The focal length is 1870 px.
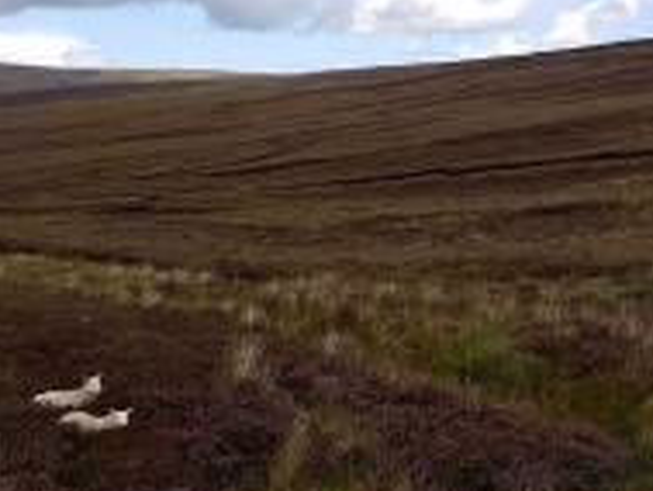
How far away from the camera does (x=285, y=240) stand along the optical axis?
6012 centimetres

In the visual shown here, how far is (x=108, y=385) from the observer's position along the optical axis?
20.4 meters

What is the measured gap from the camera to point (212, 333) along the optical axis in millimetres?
25999

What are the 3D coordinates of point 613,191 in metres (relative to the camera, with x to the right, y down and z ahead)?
(9.72, -1.87, 67.64)

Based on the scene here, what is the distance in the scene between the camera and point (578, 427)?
60.1ft

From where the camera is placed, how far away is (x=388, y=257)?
49.3 metres

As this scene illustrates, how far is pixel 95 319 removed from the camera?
27174 mm

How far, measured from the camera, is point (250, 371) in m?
21.4

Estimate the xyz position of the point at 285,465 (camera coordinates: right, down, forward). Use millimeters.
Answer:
(-436, 1910, 16280)

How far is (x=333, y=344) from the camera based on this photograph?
2610 centimetres

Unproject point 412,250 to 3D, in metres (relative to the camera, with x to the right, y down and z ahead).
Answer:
(2.09, 0.15, 51.48)

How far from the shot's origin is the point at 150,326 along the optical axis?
26560 mm

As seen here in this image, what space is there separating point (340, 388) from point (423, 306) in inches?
479

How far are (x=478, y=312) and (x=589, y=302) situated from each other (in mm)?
2804
